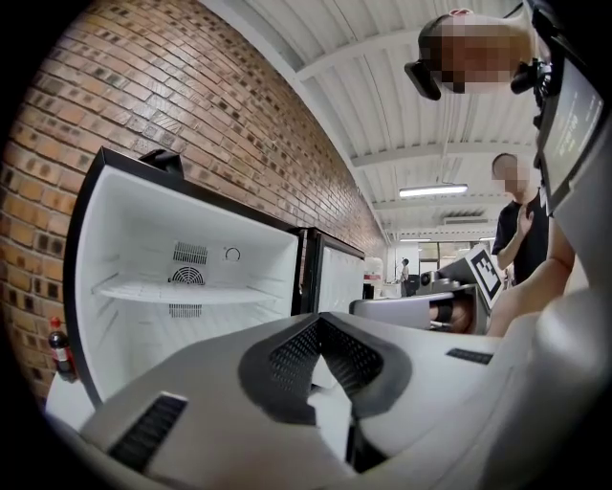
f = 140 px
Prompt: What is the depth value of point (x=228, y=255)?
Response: 408 mm.

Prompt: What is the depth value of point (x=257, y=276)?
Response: 390 mm.

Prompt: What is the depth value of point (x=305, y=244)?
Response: 344 mm.

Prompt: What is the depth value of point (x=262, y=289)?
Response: 370 mm.

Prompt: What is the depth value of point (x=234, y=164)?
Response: 559 mm.

